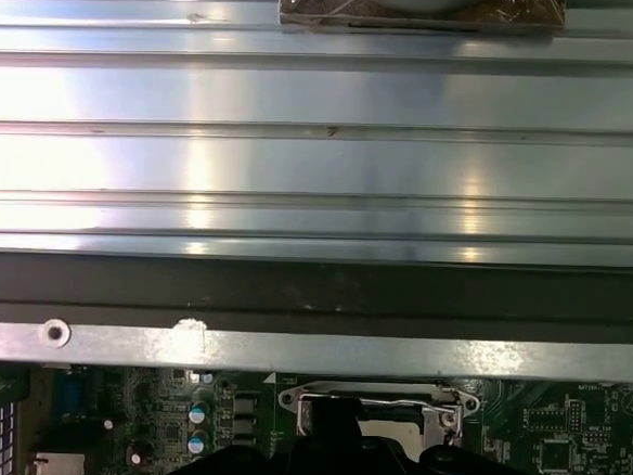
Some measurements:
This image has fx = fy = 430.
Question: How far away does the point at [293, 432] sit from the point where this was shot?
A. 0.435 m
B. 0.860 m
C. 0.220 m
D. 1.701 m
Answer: C

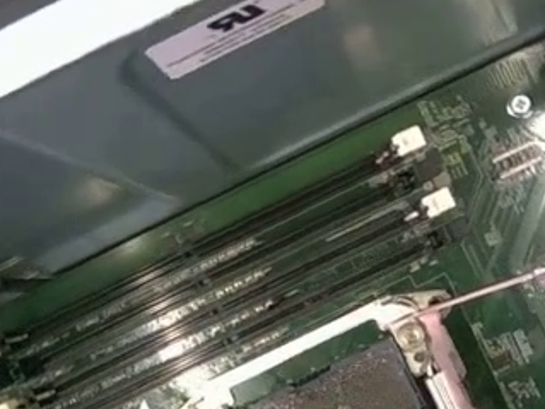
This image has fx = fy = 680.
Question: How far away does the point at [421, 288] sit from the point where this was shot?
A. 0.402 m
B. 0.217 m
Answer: B

